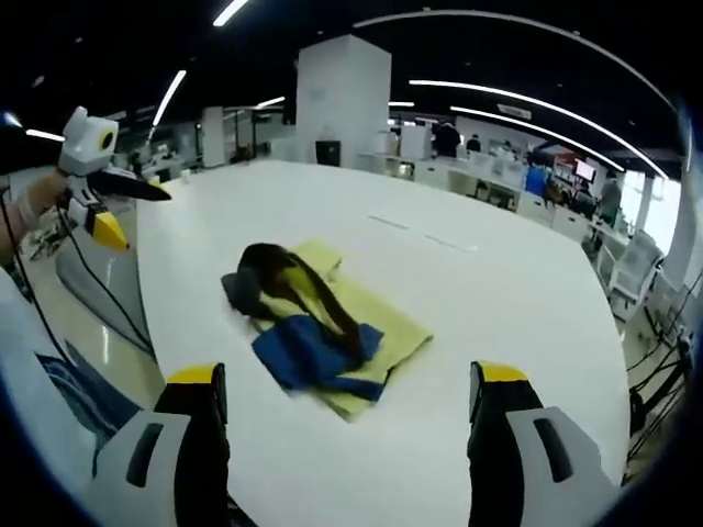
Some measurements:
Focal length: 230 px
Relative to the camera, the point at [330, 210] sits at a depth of 67 cm.
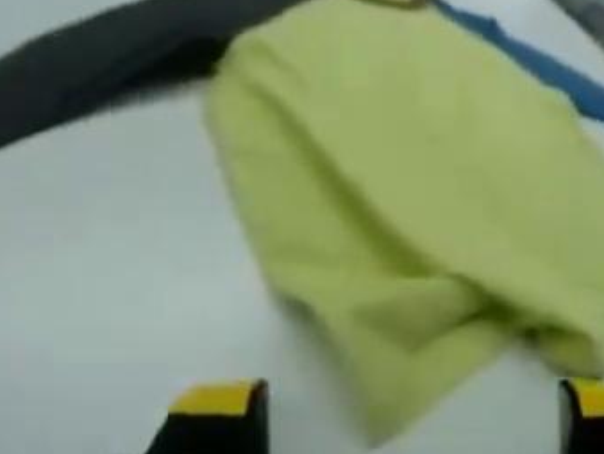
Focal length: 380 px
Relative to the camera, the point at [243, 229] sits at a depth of 17 cm.
